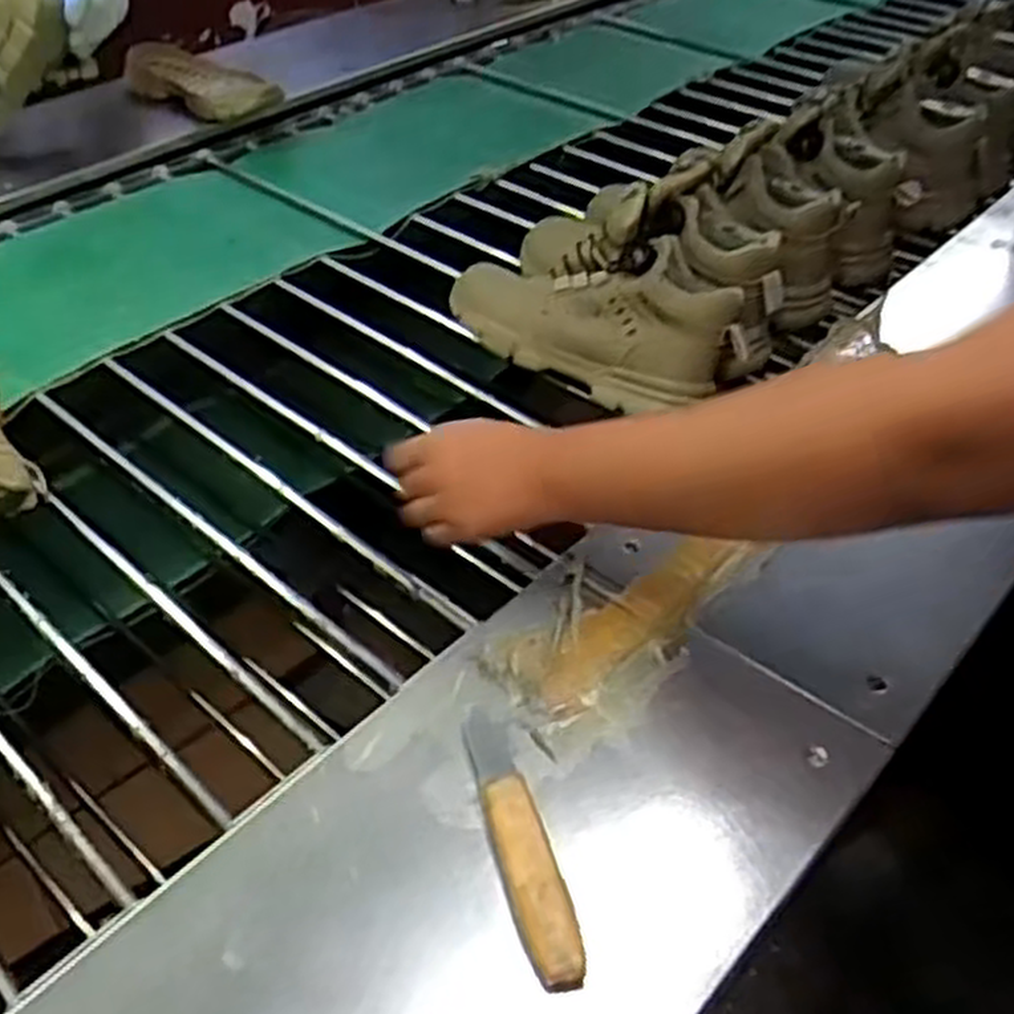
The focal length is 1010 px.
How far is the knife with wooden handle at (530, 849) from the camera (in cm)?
53.8
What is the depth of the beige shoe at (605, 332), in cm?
88.4
